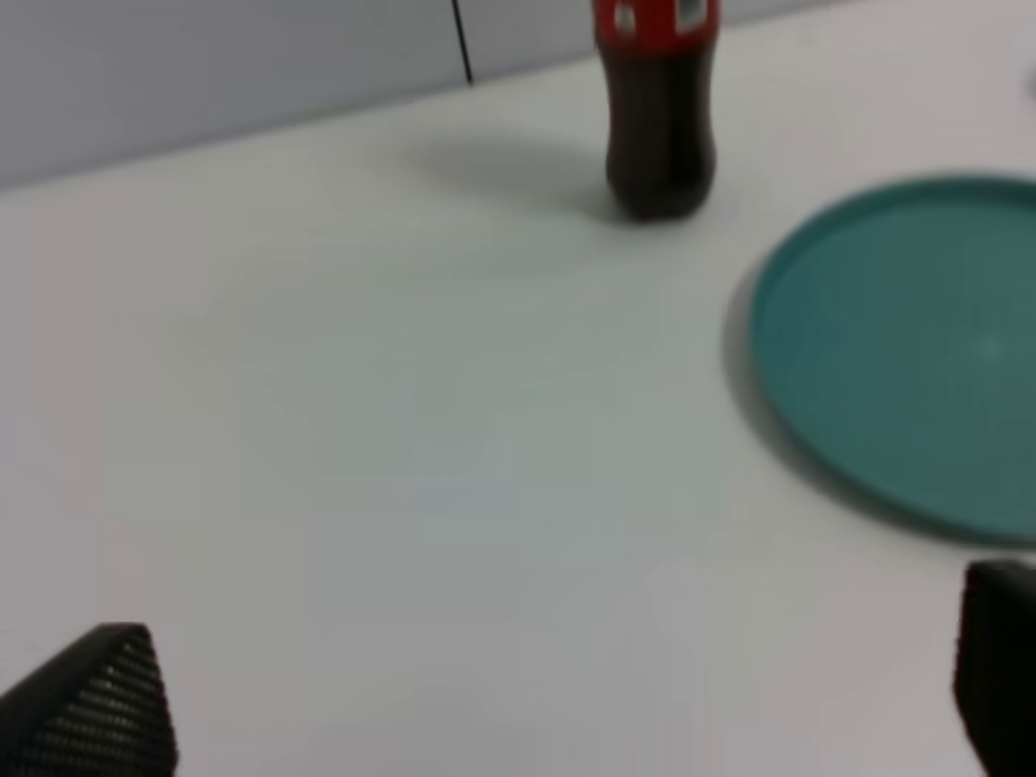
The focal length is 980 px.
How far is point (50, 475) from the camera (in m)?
0.497
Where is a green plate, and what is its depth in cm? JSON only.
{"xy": [894, 311], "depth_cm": 48.9}
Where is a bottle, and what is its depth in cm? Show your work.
Pixel: (656, 44)
Edge pixels: (611, 110), (709, 110)
Span in pixels = 709 - 611 = 98 px
Real span: about 5.2 cm
Distance from the camera = focal length * real span / span in pixels = 980 * 5.2 / 98 = 52.0 cm
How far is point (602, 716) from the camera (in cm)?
37.4
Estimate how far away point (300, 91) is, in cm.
67.0
